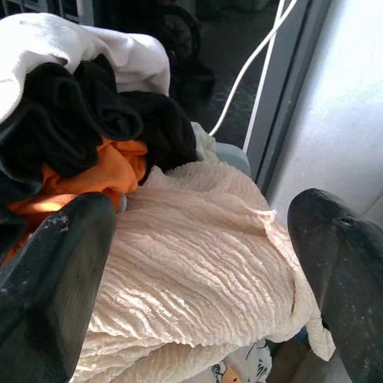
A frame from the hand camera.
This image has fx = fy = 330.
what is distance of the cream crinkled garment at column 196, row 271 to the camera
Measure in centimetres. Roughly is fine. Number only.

15

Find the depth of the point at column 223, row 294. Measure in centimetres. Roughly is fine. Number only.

15

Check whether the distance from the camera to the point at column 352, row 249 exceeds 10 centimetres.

no

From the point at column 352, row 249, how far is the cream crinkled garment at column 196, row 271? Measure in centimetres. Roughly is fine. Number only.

9

